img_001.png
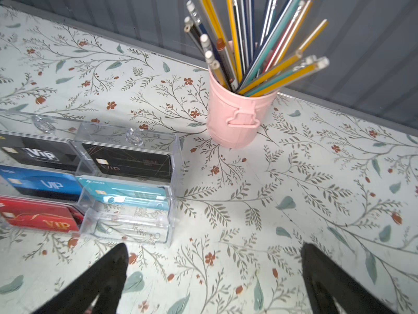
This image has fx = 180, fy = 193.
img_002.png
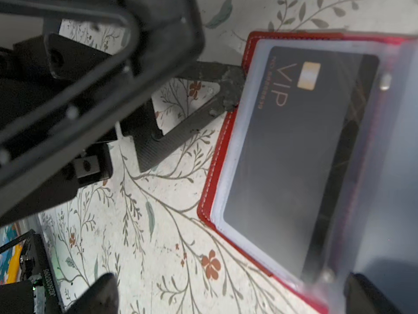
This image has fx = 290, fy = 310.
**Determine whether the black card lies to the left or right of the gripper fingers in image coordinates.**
right

